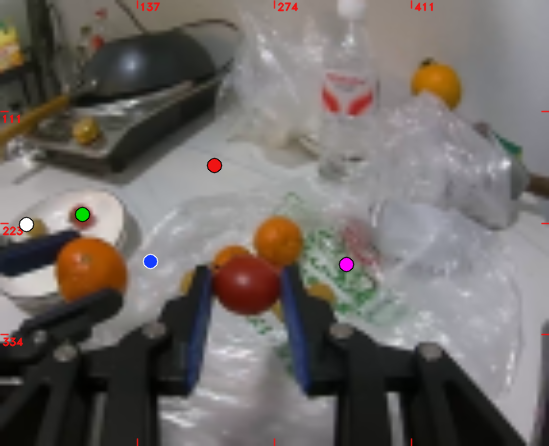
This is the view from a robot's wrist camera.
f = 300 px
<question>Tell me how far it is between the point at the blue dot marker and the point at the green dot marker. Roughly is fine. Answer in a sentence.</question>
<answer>The distance is about 128 mm.</answer>
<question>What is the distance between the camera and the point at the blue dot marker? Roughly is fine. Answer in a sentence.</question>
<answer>I'd estimate 242 mm.</answer>
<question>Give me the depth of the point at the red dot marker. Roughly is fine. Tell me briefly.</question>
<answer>Close to 428 mm.</answer>
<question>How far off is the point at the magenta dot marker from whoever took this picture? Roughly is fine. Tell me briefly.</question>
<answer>266 mm, roughly.</answer>
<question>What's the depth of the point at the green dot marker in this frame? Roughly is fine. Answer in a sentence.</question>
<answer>Its depth is about 292 mm.</answer>
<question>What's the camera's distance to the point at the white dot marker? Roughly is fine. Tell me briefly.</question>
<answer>Maybe 271 mm.</answer>
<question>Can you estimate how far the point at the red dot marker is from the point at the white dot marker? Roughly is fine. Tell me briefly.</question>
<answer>Estimated: 278 mm.</answer>
